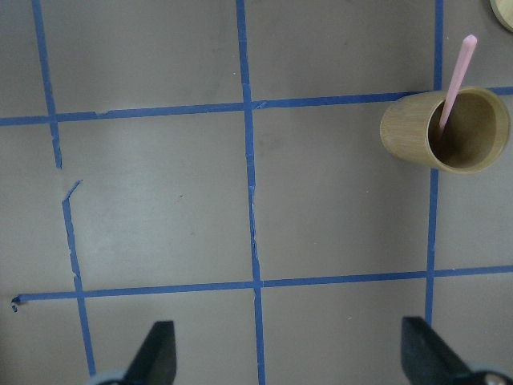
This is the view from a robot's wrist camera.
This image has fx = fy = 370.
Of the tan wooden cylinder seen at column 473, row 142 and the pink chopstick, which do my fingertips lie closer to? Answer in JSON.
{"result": "pink chopstick"}
